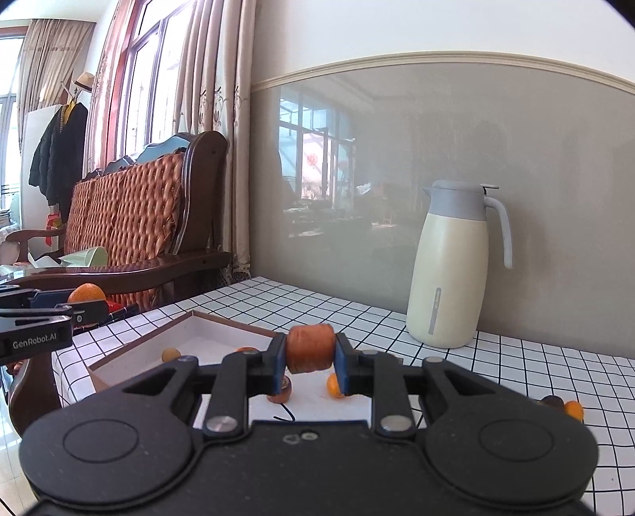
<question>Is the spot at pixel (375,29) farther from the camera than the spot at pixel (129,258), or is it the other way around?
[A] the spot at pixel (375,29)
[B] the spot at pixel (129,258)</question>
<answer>B</answer>
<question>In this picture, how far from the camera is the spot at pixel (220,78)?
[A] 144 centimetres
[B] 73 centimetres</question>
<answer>B</answer>
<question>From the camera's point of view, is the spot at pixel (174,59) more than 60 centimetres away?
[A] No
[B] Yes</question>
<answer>B</answer>
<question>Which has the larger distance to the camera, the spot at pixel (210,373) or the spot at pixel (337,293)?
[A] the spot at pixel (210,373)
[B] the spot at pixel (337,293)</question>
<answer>B</answer>
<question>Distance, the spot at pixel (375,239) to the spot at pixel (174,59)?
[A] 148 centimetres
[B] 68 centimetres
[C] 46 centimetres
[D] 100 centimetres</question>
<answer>A</answer>
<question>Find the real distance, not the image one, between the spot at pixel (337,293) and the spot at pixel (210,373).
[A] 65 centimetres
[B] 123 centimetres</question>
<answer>A</answer>
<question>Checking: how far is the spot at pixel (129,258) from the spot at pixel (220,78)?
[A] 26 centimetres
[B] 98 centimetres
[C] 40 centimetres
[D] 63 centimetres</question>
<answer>D</answer>
